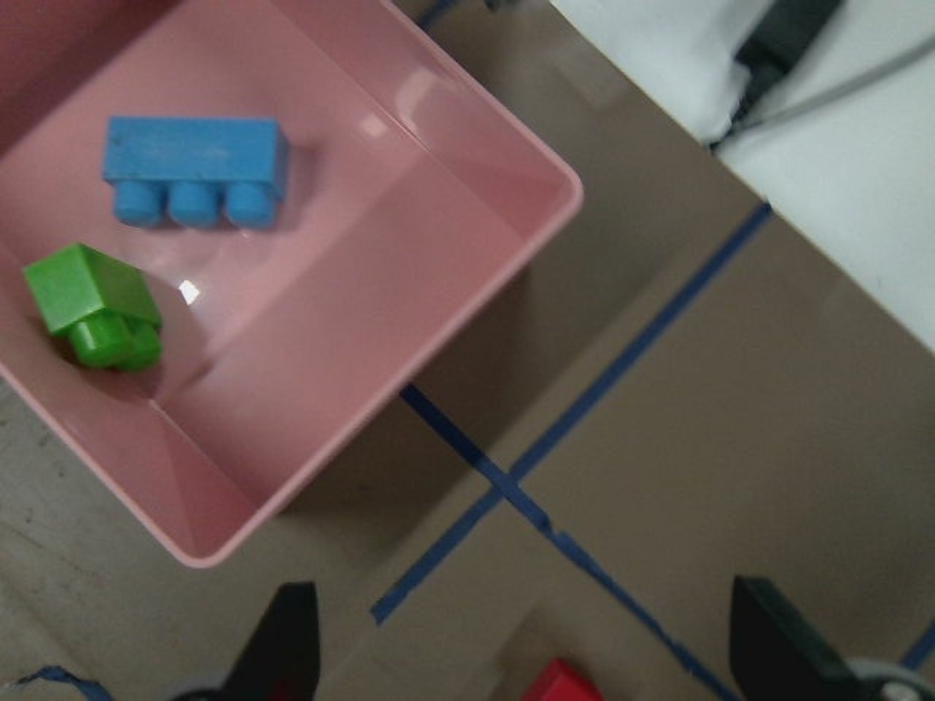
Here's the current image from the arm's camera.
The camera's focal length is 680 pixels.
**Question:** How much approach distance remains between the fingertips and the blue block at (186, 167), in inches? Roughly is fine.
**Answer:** 9 in

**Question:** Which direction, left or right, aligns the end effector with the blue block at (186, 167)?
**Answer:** left

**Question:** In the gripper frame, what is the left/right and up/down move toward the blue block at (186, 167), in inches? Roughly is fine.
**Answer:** 7 in to the left; 5 in up

